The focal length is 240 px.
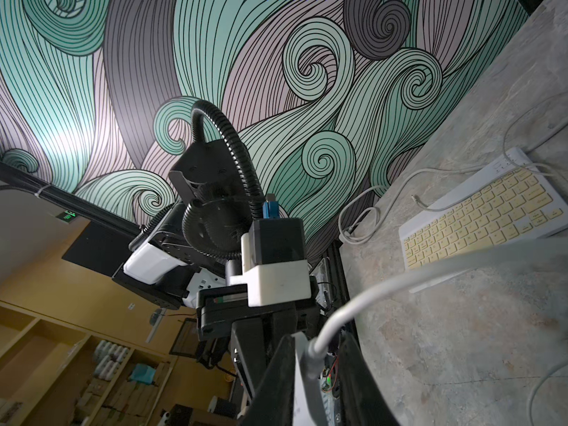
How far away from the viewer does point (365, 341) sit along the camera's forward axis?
461 mm

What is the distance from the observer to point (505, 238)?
0.30 m

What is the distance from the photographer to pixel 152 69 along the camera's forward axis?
0.60 meters

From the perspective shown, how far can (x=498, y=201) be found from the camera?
1.070 ft

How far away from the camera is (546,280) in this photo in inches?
9.49

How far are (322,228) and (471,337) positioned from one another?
0.51m

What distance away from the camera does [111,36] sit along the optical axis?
1.904 feet

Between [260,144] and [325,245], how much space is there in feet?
1.22

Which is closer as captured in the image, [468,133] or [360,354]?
[360,354]

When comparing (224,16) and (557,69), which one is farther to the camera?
(224,16)

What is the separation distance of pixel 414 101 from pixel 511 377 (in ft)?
1.85

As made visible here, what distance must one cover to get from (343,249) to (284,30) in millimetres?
542

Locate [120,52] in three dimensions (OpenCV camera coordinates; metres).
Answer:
(-0.370, -0.344, 0.593)

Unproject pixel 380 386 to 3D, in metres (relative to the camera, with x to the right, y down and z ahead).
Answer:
(0.164, 0.271, 0.386)

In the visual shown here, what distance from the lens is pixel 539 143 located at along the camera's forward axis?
1.011 ft

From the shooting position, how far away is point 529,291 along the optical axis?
0.25m

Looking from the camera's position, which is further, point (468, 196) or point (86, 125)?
point (86, 125)
